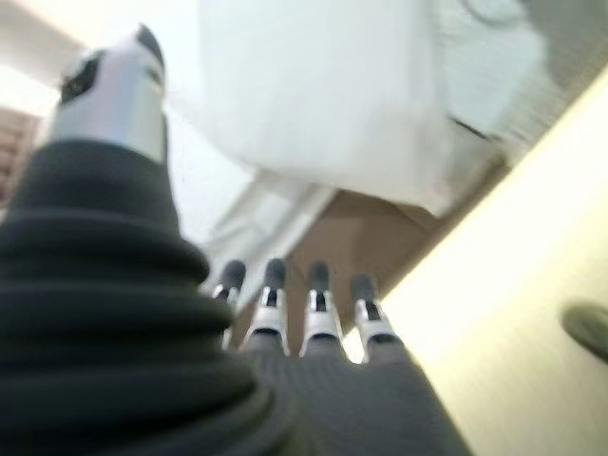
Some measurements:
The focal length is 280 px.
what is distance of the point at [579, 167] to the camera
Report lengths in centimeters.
44.7 cm
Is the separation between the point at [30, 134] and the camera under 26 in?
No
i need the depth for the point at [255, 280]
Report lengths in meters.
0.573 m
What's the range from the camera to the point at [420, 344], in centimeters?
56.3 cm
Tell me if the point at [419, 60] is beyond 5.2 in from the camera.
Yes
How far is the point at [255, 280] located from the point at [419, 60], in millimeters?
441 mm
